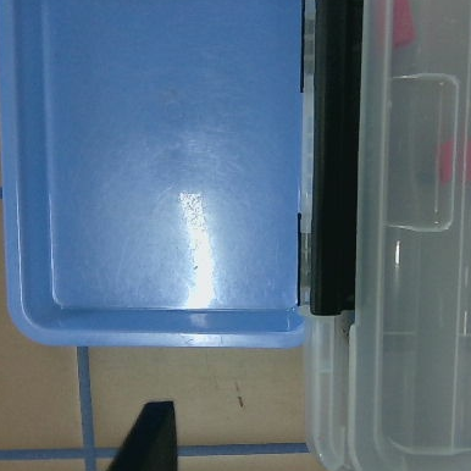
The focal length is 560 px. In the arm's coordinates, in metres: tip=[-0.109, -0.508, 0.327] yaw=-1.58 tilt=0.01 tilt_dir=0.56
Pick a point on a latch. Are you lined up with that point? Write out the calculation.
Latch: at (330, 151)
Where the gripper would land: (332, 280)
Error right in the picture ~ -0.001 m
Error up in the picture ~ 0.071 m
Picture right, in the arm's axes = (cos(yaw), sin(yaw)) = (cos(-1.58), sin(-1.58)) = (-0.009, -1.000)
Picture up, in the arm's axes = (-sin(yaw), cos(yaw)) = (1.000, -0.009)
Move = error right * picture right + error up * picture up = -0.001 * (-0.009, -1.000) + 0.071 * (1.000, -0.009) = (0.071, 0.000) m
Target = tip + move = (-0.109, -0.508) + (0.071, 0.000) = (-0.038, -0.508) m
Length of the move = sqrt(0.071**2 + 0.000**2) = 0.071 m
Lined up (within 0.02 m)? 0.071 >= 0.02, so no
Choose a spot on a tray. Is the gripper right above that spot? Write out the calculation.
Tray: at (160, 127)
Where the gripper would land: (332, 280)
Error right in the picture ~ -0.140 m
Error up in the picture ~ 0.092 m
Picture right, in the arm's axes = (cos(yaw), sin(yaw)) = (cos(-1.58), sin(-1.58)) = (-0.009, -1.000)
Picture up, in the arm's axes = (-sin(yaw), cos(yaw)) = (1.000, -0.009)
Move = error right * picture right + error up * picture up = -0.140 * (-0.009, -1.000) + 0.092 * (1.000, -0.009) = (0.093, 0.139) m
Target = tip + move = (-0.109, -0.508) + (0.093, 0.139) = (-0.016, -0.369) m
Length of the move = sqrt(0.093**2 + 0.139**2) = 0.167 m
Lined up (within 0.02 m)? 0.167 >= 0.02, so no
